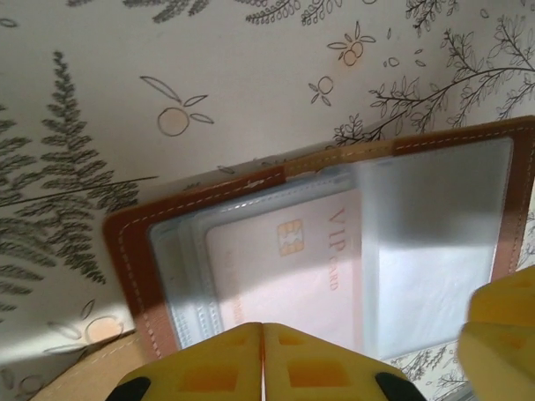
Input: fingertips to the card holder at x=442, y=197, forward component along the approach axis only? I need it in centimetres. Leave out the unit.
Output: 5.3
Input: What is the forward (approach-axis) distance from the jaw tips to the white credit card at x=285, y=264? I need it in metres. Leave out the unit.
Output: 0.026
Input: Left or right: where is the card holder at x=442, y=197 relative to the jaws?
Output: right
